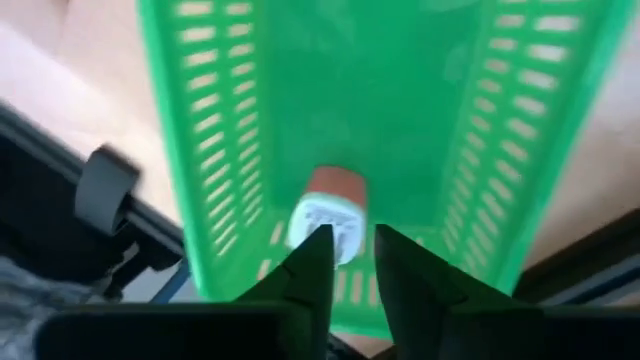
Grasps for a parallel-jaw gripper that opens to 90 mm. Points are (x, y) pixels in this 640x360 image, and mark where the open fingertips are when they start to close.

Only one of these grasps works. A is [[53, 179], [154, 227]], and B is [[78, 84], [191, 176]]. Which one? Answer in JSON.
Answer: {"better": "A", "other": "misses"}

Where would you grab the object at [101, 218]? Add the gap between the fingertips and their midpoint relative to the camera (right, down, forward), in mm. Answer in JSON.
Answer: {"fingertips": [[69, 172], [143, 214]], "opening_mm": 50, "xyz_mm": [-132, 6, 199]}

